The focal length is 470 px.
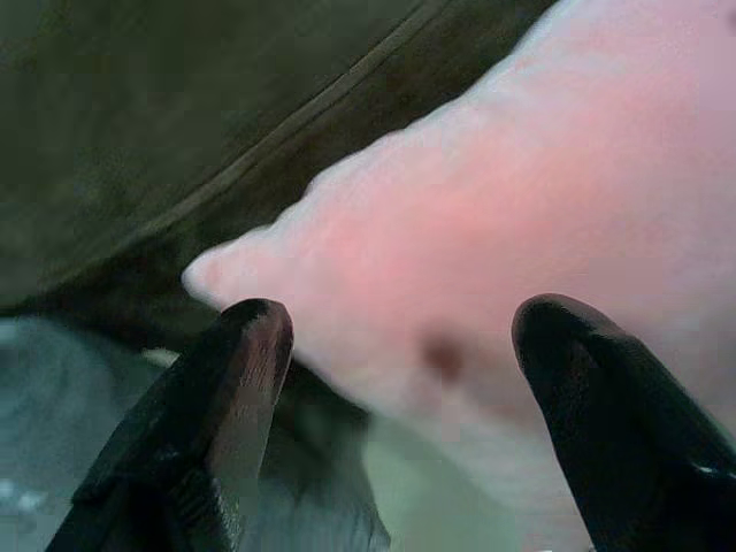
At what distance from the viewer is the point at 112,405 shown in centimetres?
29.0

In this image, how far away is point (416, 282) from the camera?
18.2 cm

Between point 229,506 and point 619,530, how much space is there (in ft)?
0.189

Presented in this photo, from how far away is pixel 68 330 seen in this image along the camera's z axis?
285 mm

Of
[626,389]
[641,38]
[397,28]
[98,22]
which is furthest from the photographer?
[98,22]

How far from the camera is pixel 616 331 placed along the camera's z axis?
0.078m

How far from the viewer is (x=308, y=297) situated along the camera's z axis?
0.668ft

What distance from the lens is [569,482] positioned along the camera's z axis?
83 millimetres

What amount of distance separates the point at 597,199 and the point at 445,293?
2.44 inches

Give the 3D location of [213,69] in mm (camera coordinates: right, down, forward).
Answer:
(-70, -92, 210)

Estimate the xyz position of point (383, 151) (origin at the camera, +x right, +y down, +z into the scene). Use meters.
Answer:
(0.006, -0.053, 0.203)

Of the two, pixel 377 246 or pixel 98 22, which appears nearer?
pixel 377 246

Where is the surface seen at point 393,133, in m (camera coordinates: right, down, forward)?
(0.011, -0.062, 0.208)

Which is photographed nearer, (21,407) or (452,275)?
(452,275)

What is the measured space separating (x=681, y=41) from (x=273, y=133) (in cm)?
16.0

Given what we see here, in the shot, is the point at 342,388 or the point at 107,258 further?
the point at 107,258

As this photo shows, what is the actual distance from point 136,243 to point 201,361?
0.208 metres

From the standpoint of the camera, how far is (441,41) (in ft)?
0.658

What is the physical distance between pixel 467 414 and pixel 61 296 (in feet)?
0.812

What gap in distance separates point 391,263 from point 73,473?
23.8 cm

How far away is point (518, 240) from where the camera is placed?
166 mm

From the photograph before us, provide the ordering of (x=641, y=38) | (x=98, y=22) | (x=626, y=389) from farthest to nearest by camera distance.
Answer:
(x=98, y=22), (x=641, y=38), (x=626, y=389)

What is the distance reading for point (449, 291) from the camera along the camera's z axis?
0.178 m
